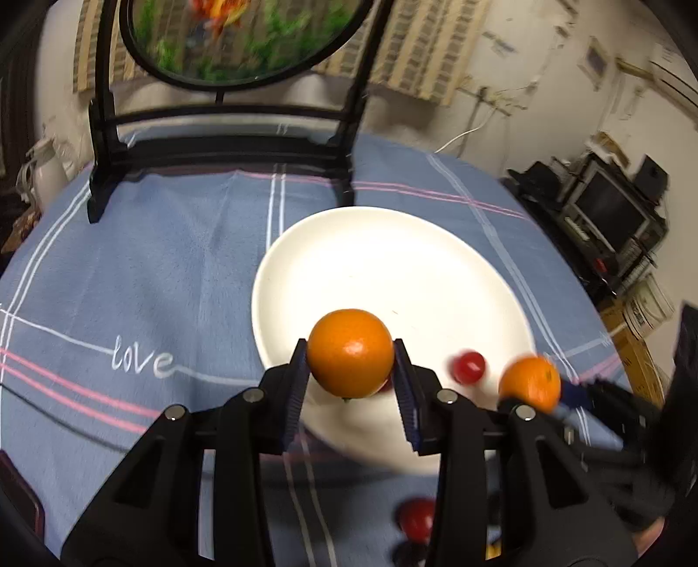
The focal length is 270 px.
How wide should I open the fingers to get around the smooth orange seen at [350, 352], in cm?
3.5
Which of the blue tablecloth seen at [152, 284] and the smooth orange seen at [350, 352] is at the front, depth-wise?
smooth orange
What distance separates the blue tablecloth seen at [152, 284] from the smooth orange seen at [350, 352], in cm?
19.3
